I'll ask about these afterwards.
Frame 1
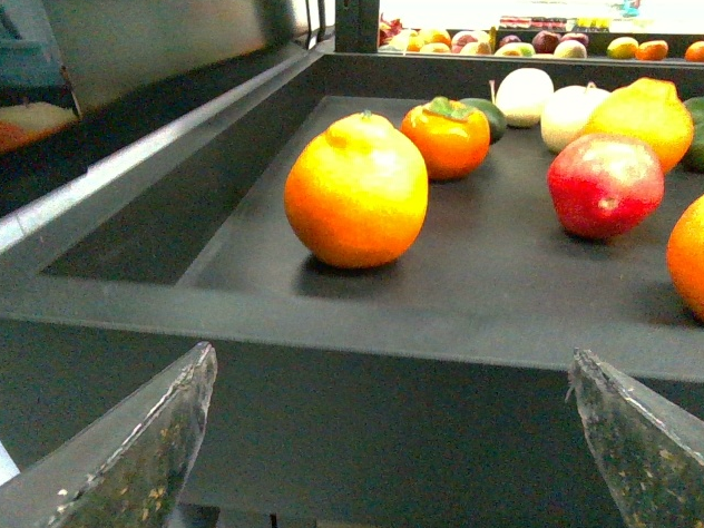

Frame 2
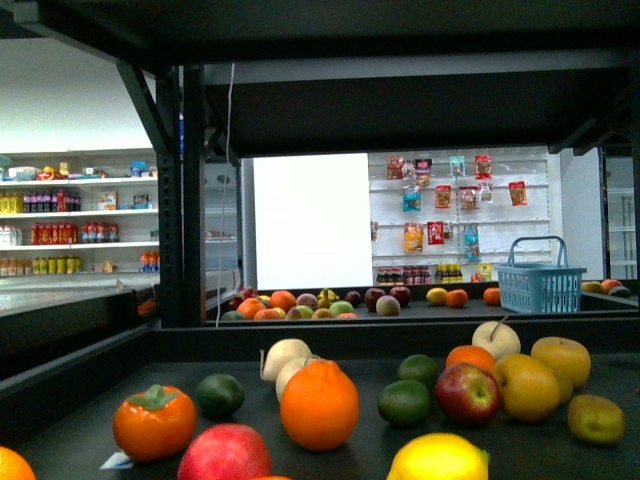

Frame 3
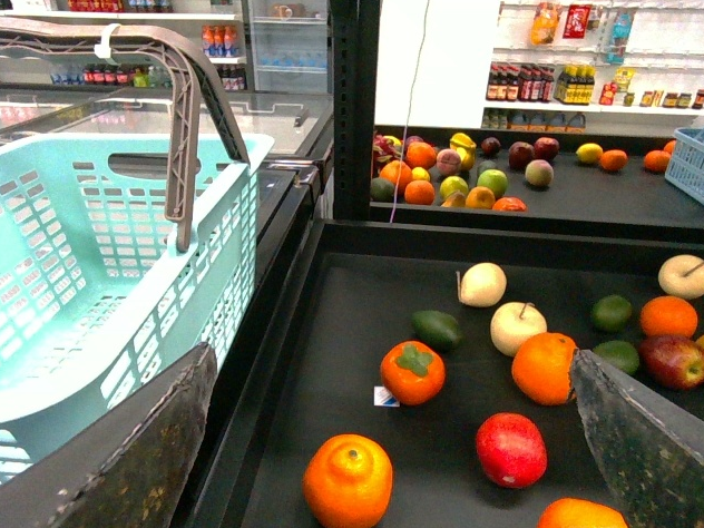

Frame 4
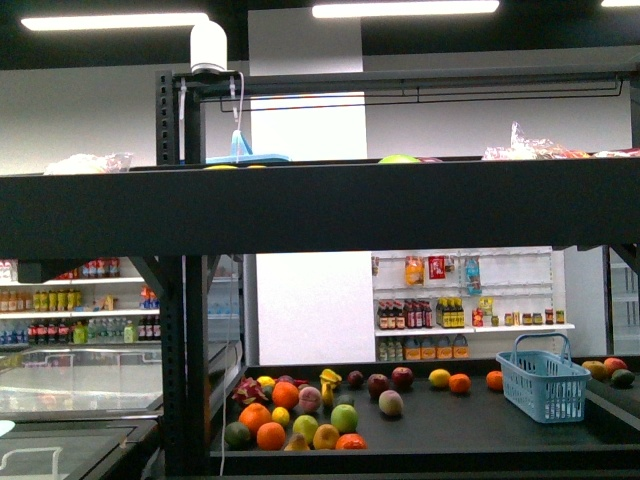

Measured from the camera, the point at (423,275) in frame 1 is 29 cm away.
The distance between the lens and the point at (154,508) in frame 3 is 8 cm.
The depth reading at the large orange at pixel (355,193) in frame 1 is 25 cm.
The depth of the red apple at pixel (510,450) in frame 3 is 48 cm.
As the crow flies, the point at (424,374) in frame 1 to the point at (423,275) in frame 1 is 15 cm.
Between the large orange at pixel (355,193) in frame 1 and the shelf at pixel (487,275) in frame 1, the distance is 11 cm.
